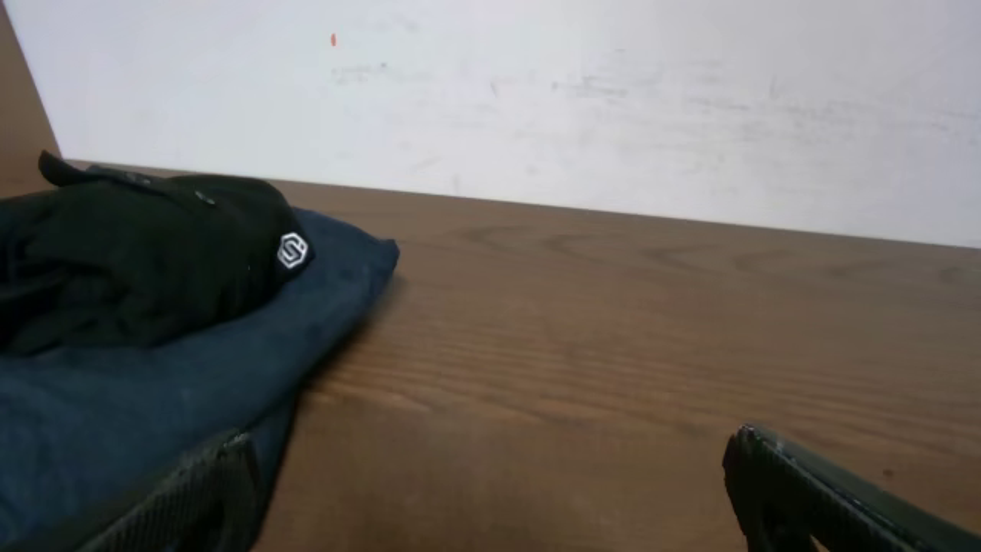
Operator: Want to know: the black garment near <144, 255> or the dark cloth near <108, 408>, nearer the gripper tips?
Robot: dark cloth
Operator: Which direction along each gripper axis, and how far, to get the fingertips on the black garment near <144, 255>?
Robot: left 6.6 inches, down 0.9 inches, forward 5.7 inches
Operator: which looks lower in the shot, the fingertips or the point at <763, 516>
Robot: the point at <763, 516>
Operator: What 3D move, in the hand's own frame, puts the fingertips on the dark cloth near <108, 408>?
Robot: left 6.2 inches, down 2.6 inches, forward 3.4 inches
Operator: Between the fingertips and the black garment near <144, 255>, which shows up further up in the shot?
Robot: the black garment near <144, 255>
